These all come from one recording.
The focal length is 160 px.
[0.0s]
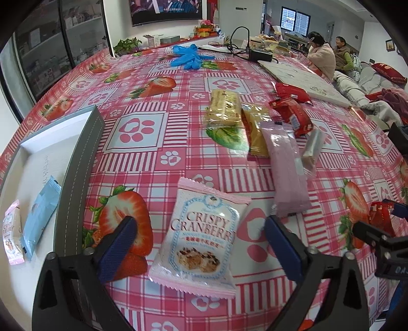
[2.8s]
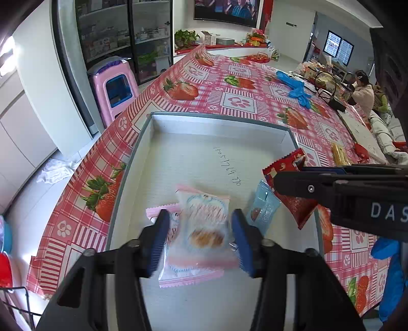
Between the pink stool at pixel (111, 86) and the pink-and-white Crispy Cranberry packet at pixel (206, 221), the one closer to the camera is the pink-and-white Crispy Cranberry packet.
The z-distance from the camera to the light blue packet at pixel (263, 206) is 5.8 inches.
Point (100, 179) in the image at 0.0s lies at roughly 5.2 inches from the camera.
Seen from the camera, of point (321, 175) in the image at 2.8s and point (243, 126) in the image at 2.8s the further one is point (243, 126) in the image at 2.8s.
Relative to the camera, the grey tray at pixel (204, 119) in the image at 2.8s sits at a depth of 8.1 inches.
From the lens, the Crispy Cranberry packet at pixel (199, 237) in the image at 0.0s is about 3.6 inches away.
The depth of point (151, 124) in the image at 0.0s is 7.0 inches.
